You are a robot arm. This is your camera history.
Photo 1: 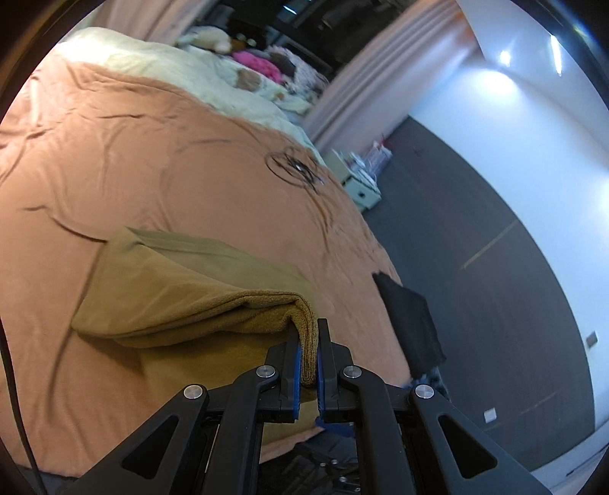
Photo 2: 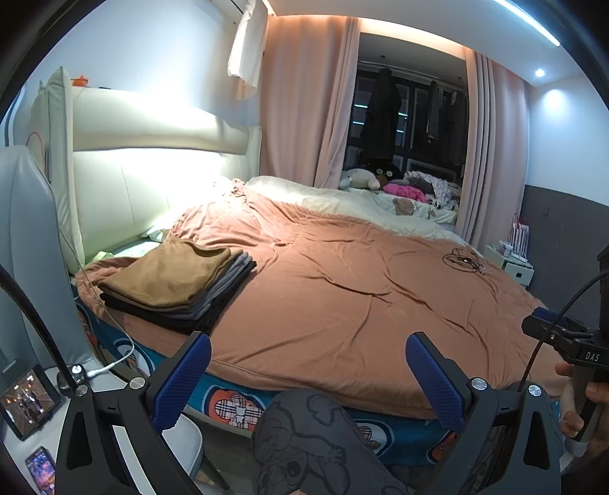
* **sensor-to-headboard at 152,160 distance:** 0.78 metres
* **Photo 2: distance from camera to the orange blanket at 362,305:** 0.58 metres
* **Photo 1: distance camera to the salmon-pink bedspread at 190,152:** 0.54 metres
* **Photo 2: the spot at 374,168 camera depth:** 2.22 metres
